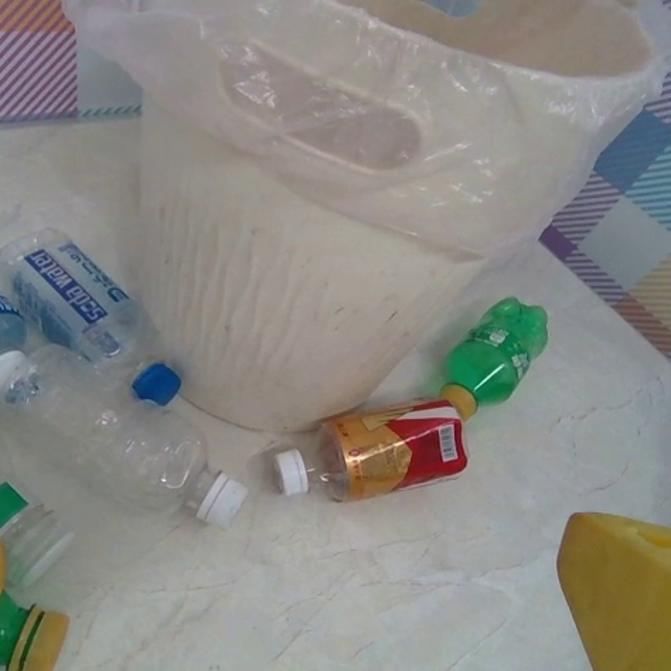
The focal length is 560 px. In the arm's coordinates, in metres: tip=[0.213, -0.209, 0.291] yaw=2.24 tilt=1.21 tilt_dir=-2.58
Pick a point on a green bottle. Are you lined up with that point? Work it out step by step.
Green bottle: pixel (496, 351)
Where the gripper would land if lowered straight down: below the image
Offset right in the image ≈ 0.248 m
Offset up in the image ≈ 0.264 m
Image right, in the arm's axes = (cos(yaw), sin(yaw)) = (cos(2.24), sin(2.24)) = (-0.620, 0.784)
Image up, in the arm's axes = (-sin(yaw), cos(yaw)) = (-0.784, -0.620)
Move = offset right * image right + offset up * image up = 0.248 * (-0.620, 0.784) + 0.264 * (-0.784, -0.620) = (-0.361, 0.031) m
New position = tip + move = (0.213, -0.209) + (-0.361, 0.031) = (-0.148, -0.178) m
Length of the move = sqrt((-0.361)^2 + 0.031^2) = 0.362 m
Lined up (within 0.02 m)? 0.362 >= 0.02, so no
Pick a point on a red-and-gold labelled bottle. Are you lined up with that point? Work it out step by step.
Red-and-gold labelled bottle: pixel (397, 450)
Where the gripper would land if lowered straight down: below the image
Offset right in the image ≈ 0.146 m
Offset up in the image ≈ 0.160 m
Image right, in the arm's axes = (cos(yaw), sin(yaw)) = (cos(2.24), sin(2.24)) = (-0.620, 0.784)
Image up, in the arm's axes = (-sin(yaw), cos(yaw)) = (-0.784, -0.620)
Move = offset right * image right + offset up * image up = 0.146 * (-0.620, 0.784) + 0.160 * (-0.784, -0.620) = (-0.216, 0.015) m
New position = tip + move = (0.213, -0.209) + (-0.216, 0.015) = (-0.003, -0.194) m
Length of the move = sqrt((-0.216)^2 + 0.015^2) = 0.217 m
Lined up (within 0.02 m)? 0.217 >= 0.02, so no
